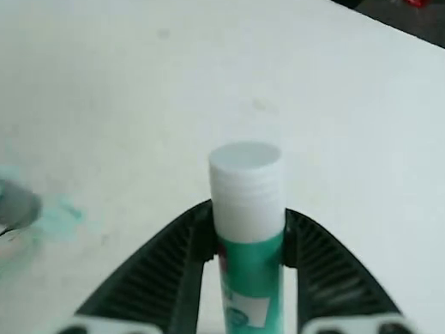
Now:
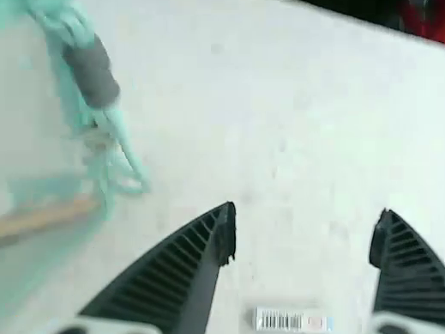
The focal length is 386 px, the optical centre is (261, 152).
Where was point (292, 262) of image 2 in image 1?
hidden
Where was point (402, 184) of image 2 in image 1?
[353, 199]
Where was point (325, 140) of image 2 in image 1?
[279, 147]
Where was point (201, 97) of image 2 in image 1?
[147, 92]
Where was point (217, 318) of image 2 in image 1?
out of view
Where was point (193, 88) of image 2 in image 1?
[139, 81]
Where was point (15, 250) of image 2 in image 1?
out of view
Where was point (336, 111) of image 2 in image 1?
[296, 113]
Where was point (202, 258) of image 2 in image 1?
on the gripper
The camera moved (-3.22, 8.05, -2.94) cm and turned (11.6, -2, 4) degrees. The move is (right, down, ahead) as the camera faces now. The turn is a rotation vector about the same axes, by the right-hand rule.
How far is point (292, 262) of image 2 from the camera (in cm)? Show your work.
In image 1: hidden, so can't triangulate
Depth by eye ≈ 32.6 cm
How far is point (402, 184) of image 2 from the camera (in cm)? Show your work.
In image 1: (353, 199)
Lens distortion: small
Without the rotation = (353, 199) rotated by (-11.6, 2, -4) degrees = (378, 275)
Disparity in y = 275 − 184 = 91 px
Pixels from centre = 275 − 152 = 123 px
Depth = (focal length × move down − pixels from centre × move ahead) ÷ disparity = (386 × 8.05 − 123 × (-2.94)) ÷ 91 = (3107.3 − (-361.62)) ÷ 91 = 3468.92 ÷ 91 = 38.1 cm
